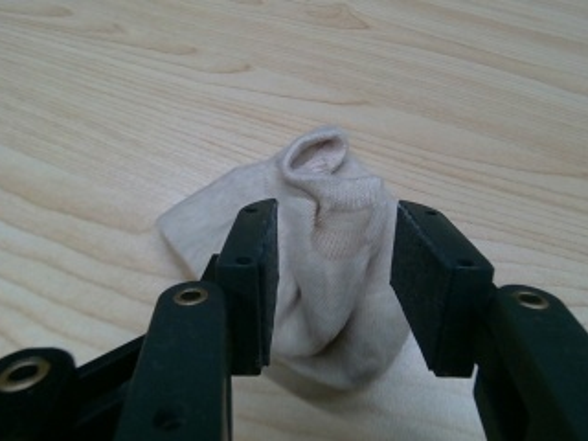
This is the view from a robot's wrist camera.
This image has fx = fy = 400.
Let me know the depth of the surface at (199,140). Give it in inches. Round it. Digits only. 7
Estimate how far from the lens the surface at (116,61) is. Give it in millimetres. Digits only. 213
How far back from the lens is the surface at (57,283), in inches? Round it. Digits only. 6
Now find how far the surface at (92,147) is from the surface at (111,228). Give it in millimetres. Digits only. 46
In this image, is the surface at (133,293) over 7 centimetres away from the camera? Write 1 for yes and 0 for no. 1
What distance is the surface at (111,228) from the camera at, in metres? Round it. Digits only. 0.16
